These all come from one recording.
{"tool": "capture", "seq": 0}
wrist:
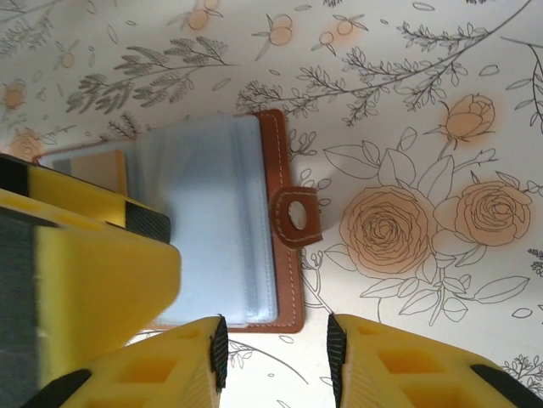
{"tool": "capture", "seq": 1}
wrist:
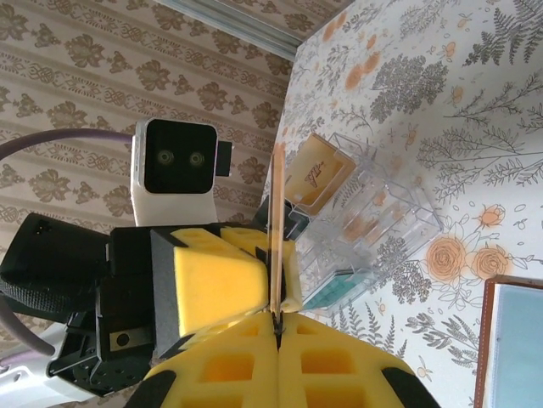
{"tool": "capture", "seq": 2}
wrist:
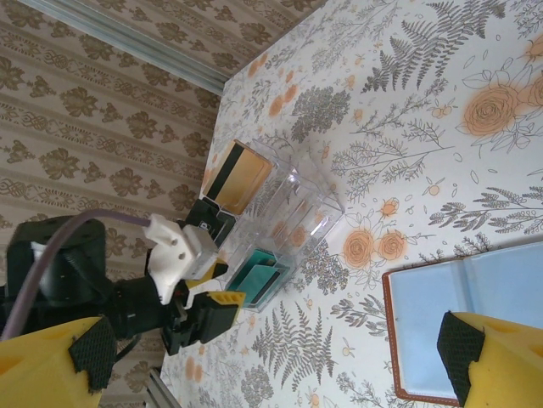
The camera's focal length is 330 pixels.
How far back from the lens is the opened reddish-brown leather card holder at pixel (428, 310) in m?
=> 0.261
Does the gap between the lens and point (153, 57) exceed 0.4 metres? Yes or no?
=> yes
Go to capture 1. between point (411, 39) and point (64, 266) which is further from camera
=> point (411, 39)
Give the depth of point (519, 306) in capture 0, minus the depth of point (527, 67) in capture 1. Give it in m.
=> -0.142
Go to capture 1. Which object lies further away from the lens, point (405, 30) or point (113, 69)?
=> point (113, 69)
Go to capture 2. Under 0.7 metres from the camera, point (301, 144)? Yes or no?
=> yes
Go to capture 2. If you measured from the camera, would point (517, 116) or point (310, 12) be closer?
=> point (517, 116)
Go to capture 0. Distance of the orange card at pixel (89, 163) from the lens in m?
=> 0.186
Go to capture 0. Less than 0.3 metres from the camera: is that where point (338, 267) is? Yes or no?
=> yes
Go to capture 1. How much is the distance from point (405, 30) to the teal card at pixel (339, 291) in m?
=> 0.343
